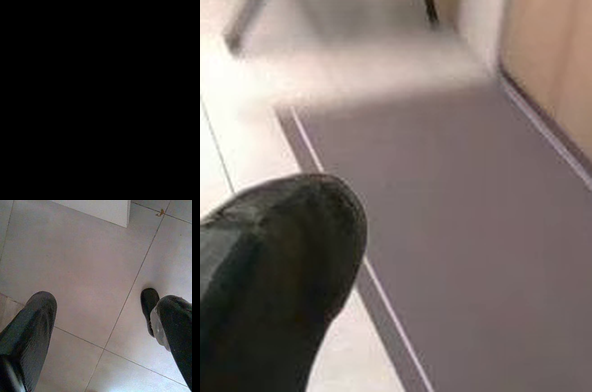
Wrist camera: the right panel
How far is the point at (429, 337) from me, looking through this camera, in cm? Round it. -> 98 cm
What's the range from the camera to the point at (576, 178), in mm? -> 1212 mm
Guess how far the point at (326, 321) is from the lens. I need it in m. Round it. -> 0.10 m
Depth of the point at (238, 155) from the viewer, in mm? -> 1238 mm
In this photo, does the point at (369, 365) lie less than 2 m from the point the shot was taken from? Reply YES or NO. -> YES
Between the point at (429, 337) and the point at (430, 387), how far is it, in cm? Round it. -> 7 cm
